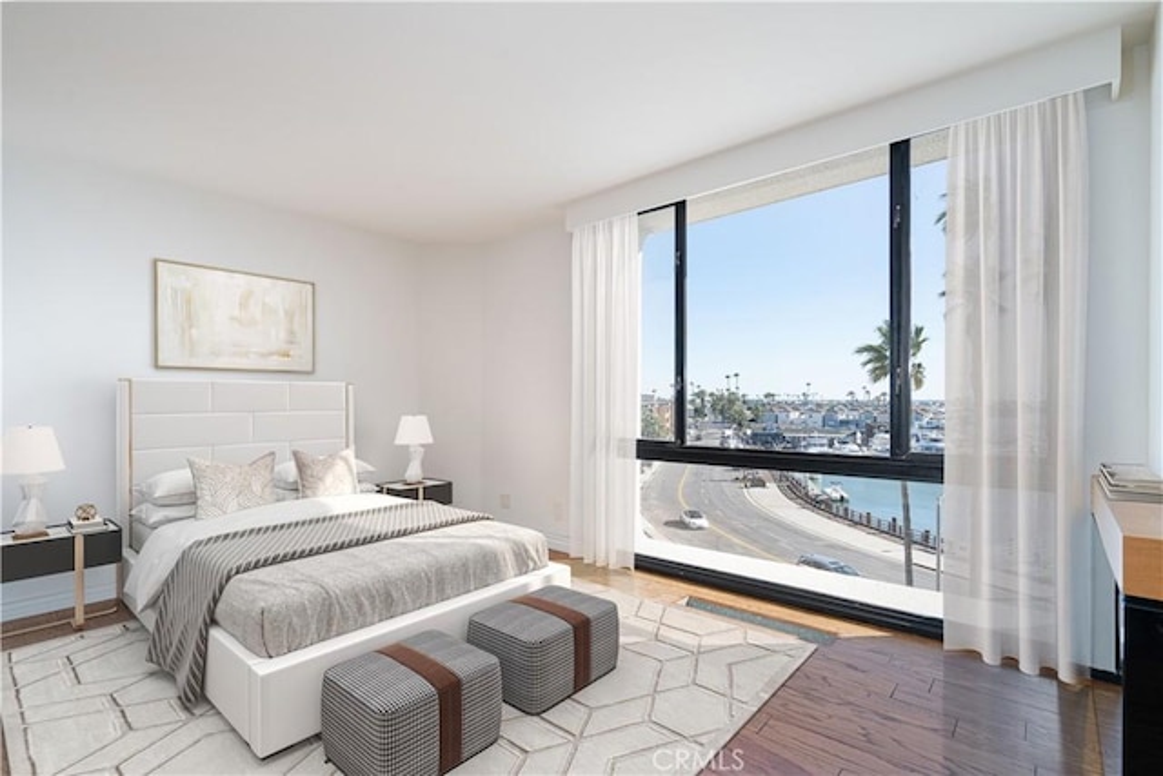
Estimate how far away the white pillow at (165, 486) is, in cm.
339.0
